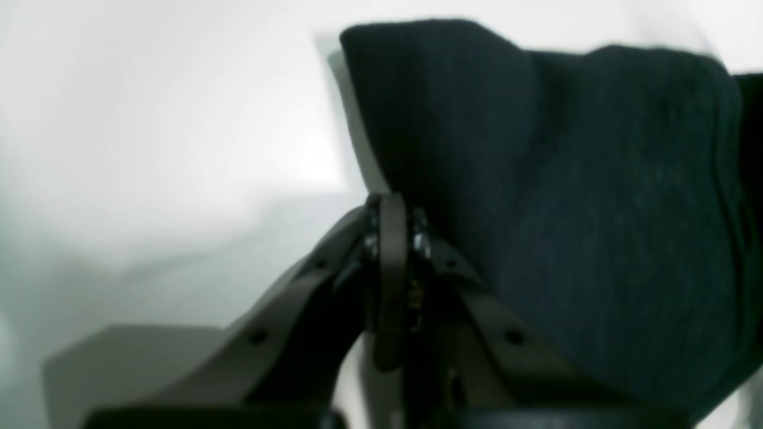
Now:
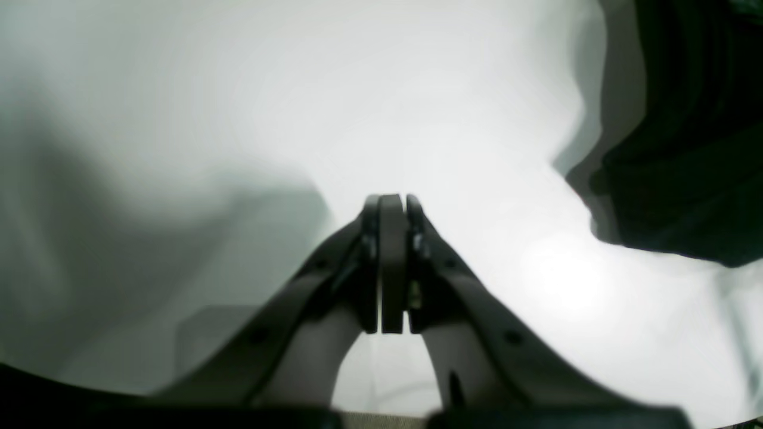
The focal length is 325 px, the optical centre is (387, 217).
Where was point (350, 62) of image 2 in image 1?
out of view
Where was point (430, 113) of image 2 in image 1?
out of view
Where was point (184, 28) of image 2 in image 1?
out of view
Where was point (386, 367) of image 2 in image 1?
out of view
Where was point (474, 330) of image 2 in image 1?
on the gripper
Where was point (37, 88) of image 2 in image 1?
out of view
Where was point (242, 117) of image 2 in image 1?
out of view
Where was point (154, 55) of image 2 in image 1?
out of view
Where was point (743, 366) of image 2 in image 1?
out of view
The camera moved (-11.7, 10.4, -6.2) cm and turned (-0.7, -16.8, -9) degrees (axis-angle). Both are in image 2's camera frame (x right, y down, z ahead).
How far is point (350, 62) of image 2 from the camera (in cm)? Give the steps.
In image 1: out of view, so can't triangulate
Depth ≈ 16.7 cm
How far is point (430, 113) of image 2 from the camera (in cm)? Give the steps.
In image 1: out of view, so can't triangulate
Depth ≈ 16.8 cm
